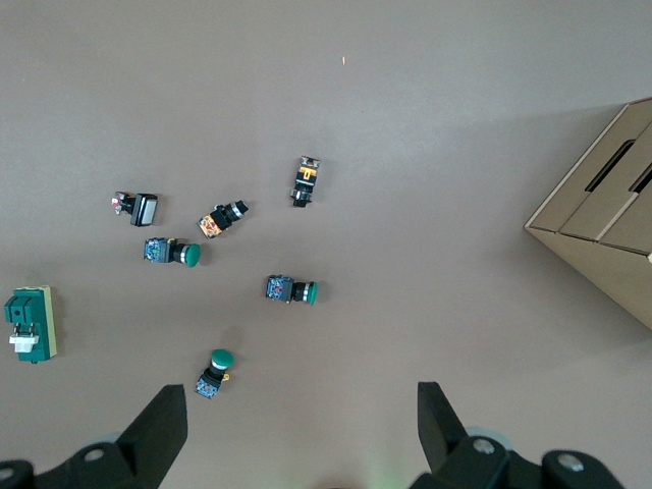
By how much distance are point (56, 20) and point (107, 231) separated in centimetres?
31.9

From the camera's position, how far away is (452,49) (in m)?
0.59

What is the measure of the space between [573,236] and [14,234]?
0.84 metres

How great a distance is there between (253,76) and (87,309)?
1.539 feet

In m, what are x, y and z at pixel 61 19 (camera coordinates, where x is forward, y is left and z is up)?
(0.581, 0.397, 0.337)

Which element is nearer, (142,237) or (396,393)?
(142,237)

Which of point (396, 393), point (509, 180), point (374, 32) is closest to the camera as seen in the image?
point (374, 32)

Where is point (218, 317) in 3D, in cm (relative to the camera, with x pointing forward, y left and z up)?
(66.0, 18.4, -11.9)

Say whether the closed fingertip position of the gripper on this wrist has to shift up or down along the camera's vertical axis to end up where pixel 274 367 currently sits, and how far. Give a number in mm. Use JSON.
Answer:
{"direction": "down", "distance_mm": 148}

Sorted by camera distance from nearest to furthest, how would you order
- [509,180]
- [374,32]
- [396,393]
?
[374,32] < [509,180] < [396,393]

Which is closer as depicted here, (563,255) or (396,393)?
(563,255)

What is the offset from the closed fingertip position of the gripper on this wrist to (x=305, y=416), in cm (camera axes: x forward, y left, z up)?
(52.8, 3.0, -24.0)

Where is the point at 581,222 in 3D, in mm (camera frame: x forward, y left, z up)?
(516, -333, 31)

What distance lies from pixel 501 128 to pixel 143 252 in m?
0.60

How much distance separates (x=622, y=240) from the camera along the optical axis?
43.3cm

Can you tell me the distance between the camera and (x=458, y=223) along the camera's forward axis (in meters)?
0.64

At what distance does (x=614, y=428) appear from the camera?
0.70 meters

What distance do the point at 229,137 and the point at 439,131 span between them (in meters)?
0.33

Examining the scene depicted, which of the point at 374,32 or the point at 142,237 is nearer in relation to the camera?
the point at 374,32

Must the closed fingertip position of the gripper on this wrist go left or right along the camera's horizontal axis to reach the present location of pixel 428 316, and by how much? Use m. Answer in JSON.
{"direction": "right", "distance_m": 0.178}

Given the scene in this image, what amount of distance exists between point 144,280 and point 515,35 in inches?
27.48

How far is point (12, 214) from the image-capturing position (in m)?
0.63

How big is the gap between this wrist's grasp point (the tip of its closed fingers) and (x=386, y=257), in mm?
493

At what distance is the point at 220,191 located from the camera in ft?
2.05

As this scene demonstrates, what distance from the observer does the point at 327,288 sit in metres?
0.65

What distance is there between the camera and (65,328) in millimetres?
662

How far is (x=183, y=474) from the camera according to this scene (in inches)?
28.00
